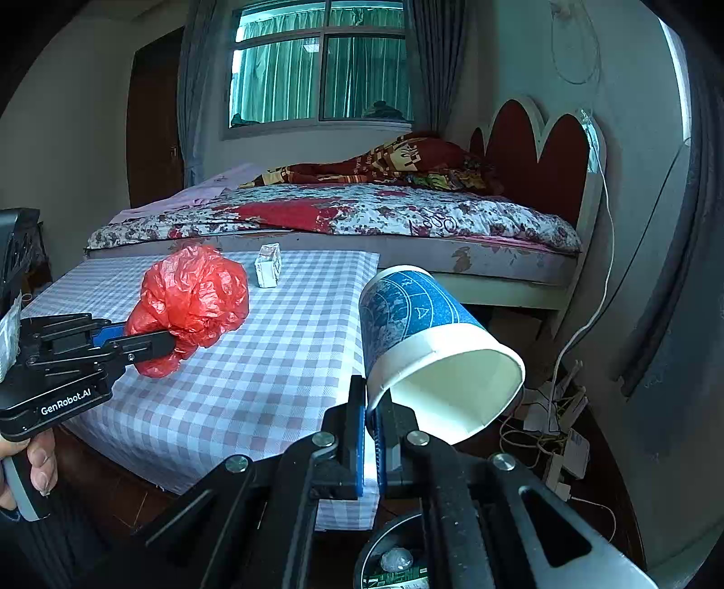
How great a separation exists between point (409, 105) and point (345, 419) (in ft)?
8.246

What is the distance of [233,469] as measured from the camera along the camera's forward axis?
6.1 cm

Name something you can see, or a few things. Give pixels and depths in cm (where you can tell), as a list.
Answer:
- red bag (192,301): 14.9 cm
- round black bin (398,557)
- paper cup (425,335): 9.9 cm
- checkered counter (253,372): 30.4 cm

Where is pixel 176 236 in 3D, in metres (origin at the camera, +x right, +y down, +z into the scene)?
(-0.590, -0.239, 0.706)

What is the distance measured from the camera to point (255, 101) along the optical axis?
169.2 centimetres

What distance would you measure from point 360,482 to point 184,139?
2.531m

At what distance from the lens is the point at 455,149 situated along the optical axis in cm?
129.4

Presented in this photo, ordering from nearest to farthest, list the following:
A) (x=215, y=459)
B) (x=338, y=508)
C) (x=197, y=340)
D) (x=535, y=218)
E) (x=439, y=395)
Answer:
(x=439, y=395) < (x=197, y=340) < (x=215, y=459) < (x=338, y=508) < (x=535, y=218)

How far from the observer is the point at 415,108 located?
1.607 m

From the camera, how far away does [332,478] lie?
0.065 metres

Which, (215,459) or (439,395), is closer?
(439,395)

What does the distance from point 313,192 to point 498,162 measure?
1.041 metres

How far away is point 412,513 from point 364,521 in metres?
0.091

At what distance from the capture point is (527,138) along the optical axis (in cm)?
92.6

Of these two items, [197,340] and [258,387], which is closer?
[197,340]

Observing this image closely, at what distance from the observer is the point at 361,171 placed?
1.469 metres

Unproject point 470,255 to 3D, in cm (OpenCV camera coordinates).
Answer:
(29.3, -15.7, 72.4)

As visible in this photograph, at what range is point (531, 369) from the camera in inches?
31.38
